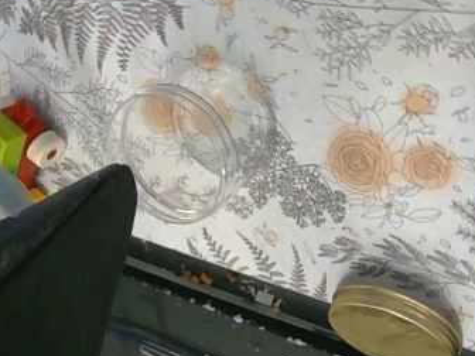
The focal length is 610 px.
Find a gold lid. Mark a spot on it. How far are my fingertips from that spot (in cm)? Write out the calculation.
Where the fingertips would meet: at (306, 174), depth: about 14.9 cm
Gold lid: at (385, 324), depth: about 37.2 cm
Forward = object depth - fingertip depth = 37.2 - 14.9 = 22.3 cm
Right of the fingertips: about 4.7 cm
Down from the fingertips: about 11.9 cm
Distance = sqrt(forward^2 + right^2 + down^2) = sqrt(22.3^2 + 4.7^2 + 11.9^2) = 25.7 cm
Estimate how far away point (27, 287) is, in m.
0.094
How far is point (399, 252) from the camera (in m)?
0.373
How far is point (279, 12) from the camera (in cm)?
36.1
